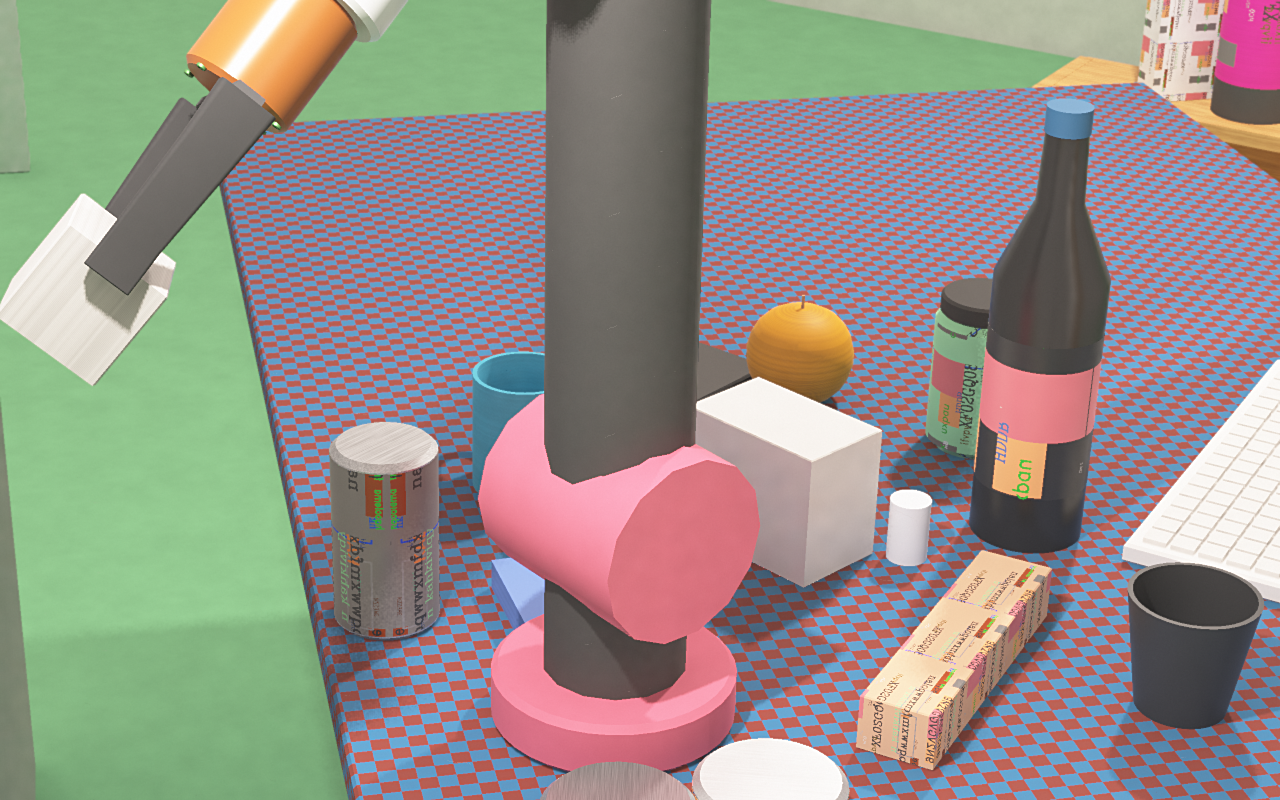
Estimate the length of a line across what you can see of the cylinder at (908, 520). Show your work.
Physical size ≈ 5.0 cm
Endpoints: (905, 565), (911, 490)
Size in the image = sqrt((911 - 905)^2 + (565 - 490)^2) = 75 px
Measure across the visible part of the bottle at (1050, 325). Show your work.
Physical size ≈ 7.4 cm
Endpoints: (989, 319), (1104, 331)
Size in the image = sqrt((1104 - 989)^2 + (331 - 319)^2) = 116 px
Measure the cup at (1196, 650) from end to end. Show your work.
Physical size ≈ 10.0 cm
Endpoints: (1196, 563), (1196, 728)
Size in the image = 728 - 563 = 165 px
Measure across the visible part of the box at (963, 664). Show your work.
Physical size ≈ 5.7 cm
Endpoints: (916, 629), (993, 686)
Size in the image = sqrt((993 - 916)^2 + (686 - 629)^2) = 96 px
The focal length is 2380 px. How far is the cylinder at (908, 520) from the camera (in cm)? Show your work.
Depth = focal length * physical size / size in the image = 2380 * 5.0 / 75 = 158.7 cm
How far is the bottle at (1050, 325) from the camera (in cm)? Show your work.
Depth = focal length * physical size / size in the image = 2380 * 7.4 / 116 = 151.8 cm
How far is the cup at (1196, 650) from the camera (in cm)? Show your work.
Depth = focal length * physical size / size in the image = 2380 * 10.0 / 165 = 144.2 cm
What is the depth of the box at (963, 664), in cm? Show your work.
Depth = focal length * physical size / size in the image = 2380 * 5.7 / 96 = 141.3 cm
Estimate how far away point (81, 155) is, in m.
4.399
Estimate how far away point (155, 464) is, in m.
3.276
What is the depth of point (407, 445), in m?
1.444
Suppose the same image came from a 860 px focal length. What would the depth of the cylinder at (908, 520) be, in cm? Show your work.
Depth = focal length * physical size / size in the image = 860 * 5.0 / 75 = 57.3 cm
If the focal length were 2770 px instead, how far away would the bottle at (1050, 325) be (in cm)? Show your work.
Depth = focal length * physical size / size in the image = 2770 * 7.4 / 116 = 176.7 cm
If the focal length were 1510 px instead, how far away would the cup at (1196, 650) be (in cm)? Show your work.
Depth = focal length * physical size / size in the image = 1510 * 10.0 / 165 = 91.5 cm
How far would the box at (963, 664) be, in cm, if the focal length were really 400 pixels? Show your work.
Depth = focal length * physical size / size in the image = 400 * 5.7 / 96 = 23.8 cm
